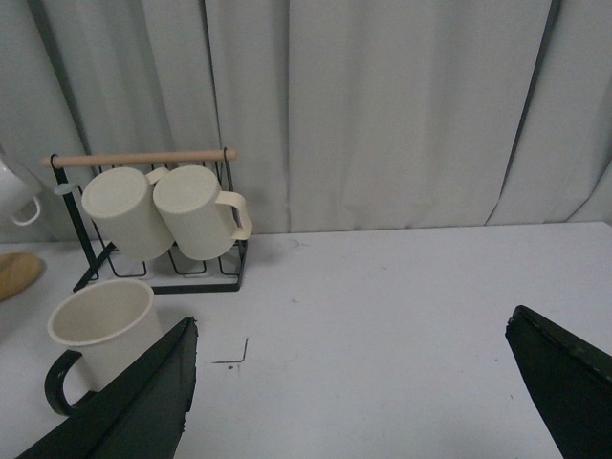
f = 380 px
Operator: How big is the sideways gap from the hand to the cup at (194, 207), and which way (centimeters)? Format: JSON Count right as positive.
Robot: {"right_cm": -13.1}
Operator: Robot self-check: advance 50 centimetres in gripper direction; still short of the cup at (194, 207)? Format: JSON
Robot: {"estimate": false}
